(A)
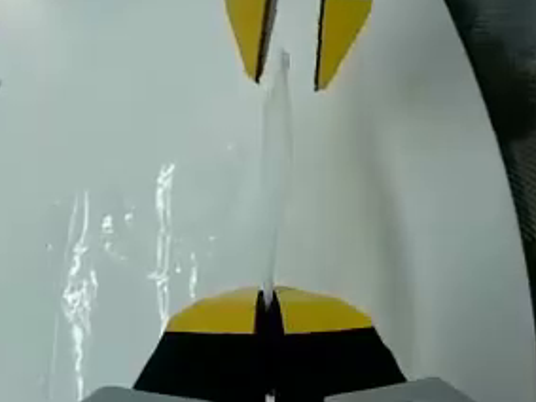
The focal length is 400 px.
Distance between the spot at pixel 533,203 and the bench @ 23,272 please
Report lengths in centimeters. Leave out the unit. 36.5
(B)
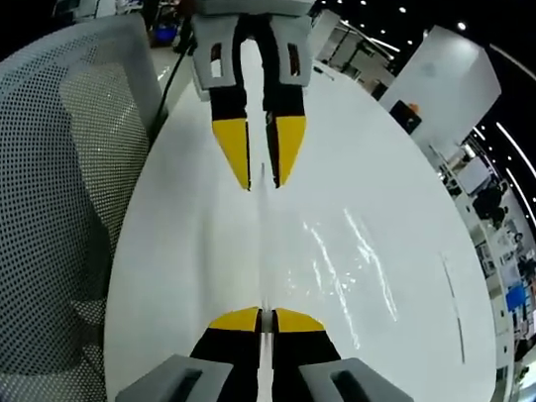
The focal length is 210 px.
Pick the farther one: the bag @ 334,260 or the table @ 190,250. bag
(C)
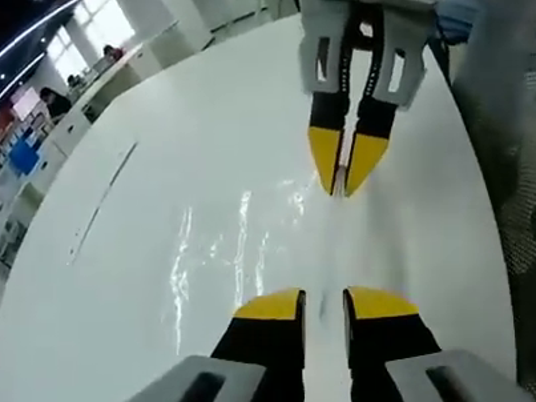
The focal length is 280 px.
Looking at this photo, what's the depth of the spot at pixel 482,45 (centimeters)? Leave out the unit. 17.9
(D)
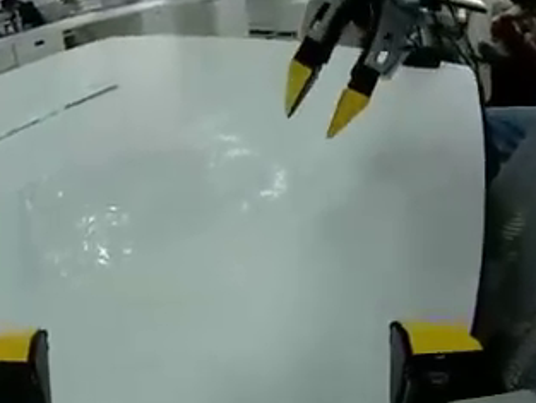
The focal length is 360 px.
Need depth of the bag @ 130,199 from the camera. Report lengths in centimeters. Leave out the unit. 30.2
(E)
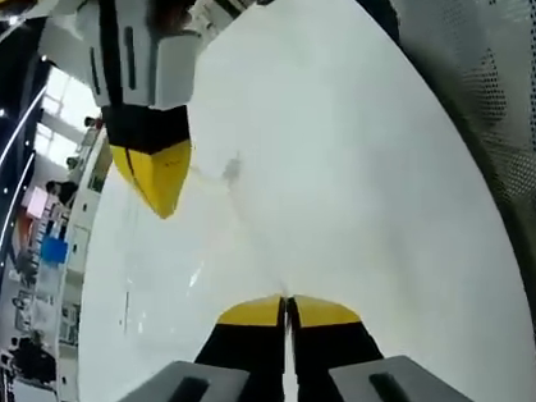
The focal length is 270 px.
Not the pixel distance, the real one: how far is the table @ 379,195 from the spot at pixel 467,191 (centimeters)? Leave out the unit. 7.0
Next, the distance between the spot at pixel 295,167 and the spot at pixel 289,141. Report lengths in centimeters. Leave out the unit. 3.6
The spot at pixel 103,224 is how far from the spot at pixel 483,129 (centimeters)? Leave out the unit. 104.3
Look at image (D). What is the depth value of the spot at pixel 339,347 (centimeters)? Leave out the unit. 18.7
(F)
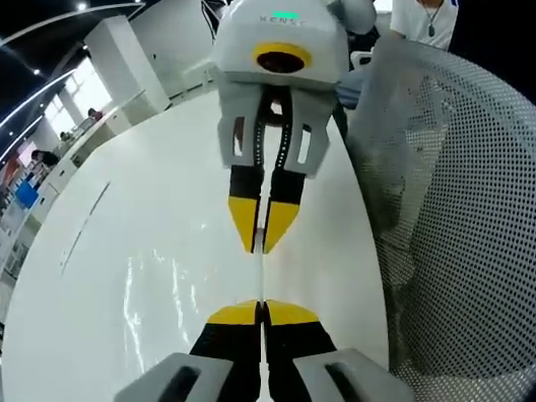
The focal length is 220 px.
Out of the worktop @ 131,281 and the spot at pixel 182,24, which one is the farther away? spot at pixel 182,24
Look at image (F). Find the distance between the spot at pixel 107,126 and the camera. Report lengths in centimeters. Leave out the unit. 218.7
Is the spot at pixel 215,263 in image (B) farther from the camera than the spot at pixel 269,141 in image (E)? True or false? false
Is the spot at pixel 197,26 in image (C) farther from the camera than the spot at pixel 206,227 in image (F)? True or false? true
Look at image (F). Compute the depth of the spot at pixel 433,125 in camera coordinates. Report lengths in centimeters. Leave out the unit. 14.5
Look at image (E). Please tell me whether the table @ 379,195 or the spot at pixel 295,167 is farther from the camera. spot at pixel 295,167
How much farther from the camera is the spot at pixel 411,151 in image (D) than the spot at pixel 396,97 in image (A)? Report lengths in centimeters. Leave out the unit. 13.2
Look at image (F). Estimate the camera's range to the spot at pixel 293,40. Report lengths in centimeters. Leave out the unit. 7.3
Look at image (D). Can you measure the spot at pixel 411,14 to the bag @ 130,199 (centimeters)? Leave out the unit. 28.4
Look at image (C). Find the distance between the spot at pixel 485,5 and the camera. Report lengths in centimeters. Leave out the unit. 15.4
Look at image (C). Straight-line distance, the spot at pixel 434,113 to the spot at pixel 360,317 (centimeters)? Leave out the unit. 24.4
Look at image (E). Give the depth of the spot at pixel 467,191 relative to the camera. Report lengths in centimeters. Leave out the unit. 14.7
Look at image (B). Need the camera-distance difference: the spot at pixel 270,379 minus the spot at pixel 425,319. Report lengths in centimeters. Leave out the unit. -10.9
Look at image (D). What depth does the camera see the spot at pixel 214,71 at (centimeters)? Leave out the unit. 64.0
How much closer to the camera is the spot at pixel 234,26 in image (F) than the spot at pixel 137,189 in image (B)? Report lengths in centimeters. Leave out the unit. 10.5
